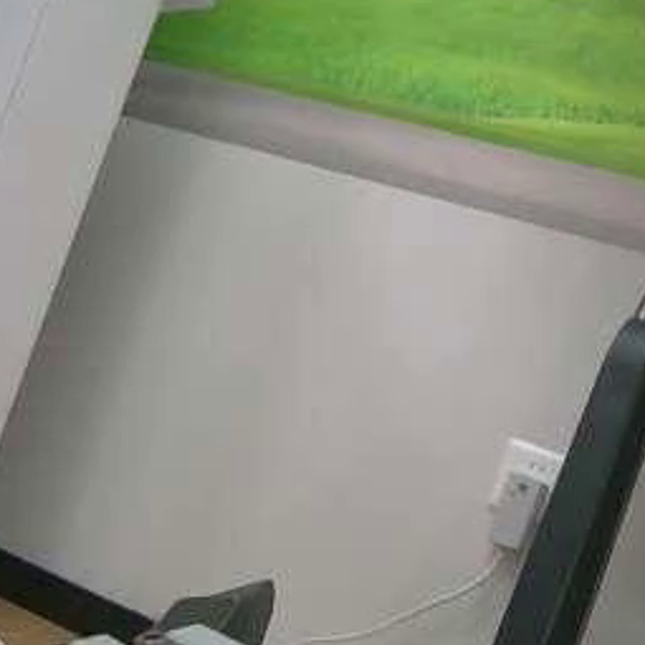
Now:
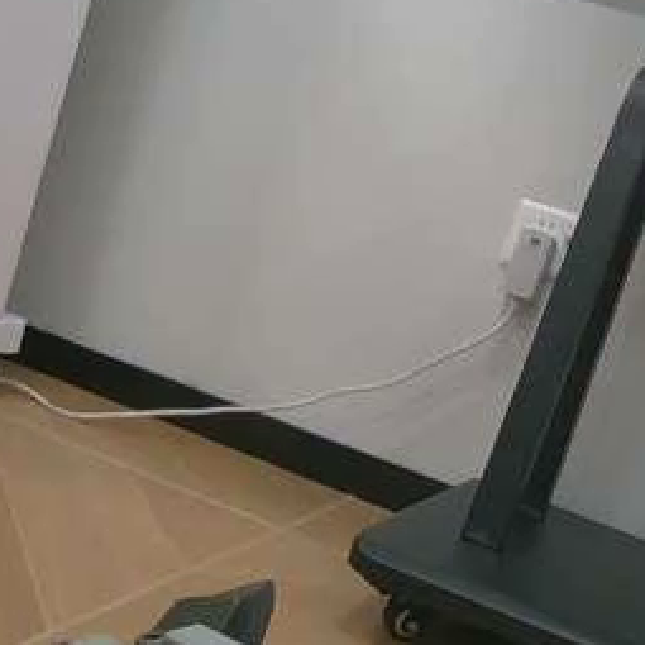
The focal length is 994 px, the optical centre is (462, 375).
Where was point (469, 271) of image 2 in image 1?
[454, 513]
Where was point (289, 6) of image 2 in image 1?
[282, 234]
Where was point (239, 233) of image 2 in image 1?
[219, 462]
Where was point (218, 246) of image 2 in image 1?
[198, 475]
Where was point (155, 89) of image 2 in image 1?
[146, 312]
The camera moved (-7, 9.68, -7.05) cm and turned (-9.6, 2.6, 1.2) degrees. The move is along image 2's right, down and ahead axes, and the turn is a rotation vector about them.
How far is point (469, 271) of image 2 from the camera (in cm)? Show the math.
In image 1: (454, 513)
Lens distortion: small
Without the rotation = (454, 513) rotated by (9.6, -2.6, -1.2) degrees = (410, 346)
Parallax in y = 346 - 271 = 75 px
Pixels from centre = 346 - 375 = -29 px
Depth = (focal length · move down - pixels from centre · move ahead) / parallax = (994 · 9.68 - (-29) · (-7.05)) / 75 = (9621.92 - 204.45) / 75 = 9417.47 / 75 = 125.6 cm
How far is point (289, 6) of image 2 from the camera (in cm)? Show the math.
In image 1: (282, 234)
Lens distortion: small
Without the rotation = (282, 234) rotated by (9.6, -2.6, -1.2) degrees = (222, 61)
Parallax in x = 222 - 289 = -67 px
Pixels from centre = 222 - 462 = -240 px
Depth = (focal length · move right - pixels from centre · move ahead) / parallax = (994 · (-7) - (-240) · (-7.05)) / (-67) = (-6958 - 1692) / (-67) = -8650 / (-67) = 129.1 cm
